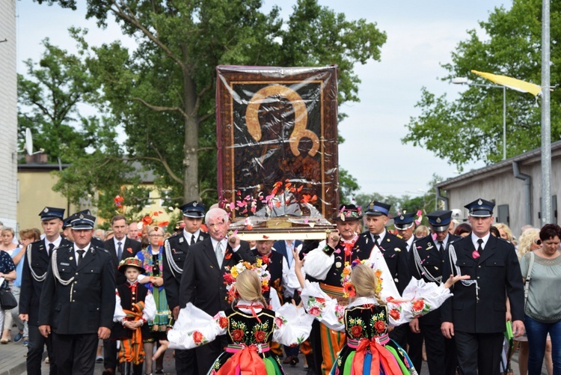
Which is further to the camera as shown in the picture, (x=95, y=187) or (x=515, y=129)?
(x=515, y=129)

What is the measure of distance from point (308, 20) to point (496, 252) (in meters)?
22.8

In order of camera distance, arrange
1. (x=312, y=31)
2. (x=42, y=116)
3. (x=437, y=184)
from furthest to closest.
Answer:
(x=42, y=116) → (x=437, y=184) → (x=312, y=31)

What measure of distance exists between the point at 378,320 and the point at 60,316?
3.45m

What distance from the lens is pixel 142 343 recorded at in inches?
461

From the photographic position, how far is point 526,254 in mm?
9898

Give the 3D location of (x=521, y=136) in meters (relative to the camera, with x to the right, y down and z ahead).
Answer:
(12.97, -2.73, 46.69)

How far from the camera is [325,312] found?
318 inches

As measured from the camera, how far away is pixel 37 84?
199ft

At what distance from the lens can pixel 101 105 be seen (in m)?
30.3

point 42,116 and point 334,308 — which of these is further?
point 42,116

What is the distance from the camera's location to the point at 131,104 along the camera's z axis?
30.8m

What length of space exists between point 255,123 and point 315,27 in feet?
57.3

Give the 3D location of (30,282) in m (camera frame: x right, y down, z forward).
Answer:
(-2.99, 1.13, 10.38)

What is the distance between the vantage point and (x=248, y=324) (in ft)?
24.8

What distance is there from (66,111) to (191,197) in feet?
114

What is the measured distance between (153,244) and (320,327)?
3.84 m

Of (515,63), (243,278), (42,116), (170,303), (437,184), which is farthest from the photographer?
(42,116)

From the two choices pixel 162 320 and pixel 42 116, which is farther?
pixel 42 116

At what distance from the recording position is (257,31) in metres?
29.2

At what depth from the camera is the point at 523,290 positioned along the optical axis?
872 centimetres

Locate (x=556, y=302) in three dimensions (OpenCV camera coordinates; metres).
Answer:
(3.02, 1.26, 9.52)

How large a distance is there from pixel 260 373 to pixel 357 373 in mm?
832
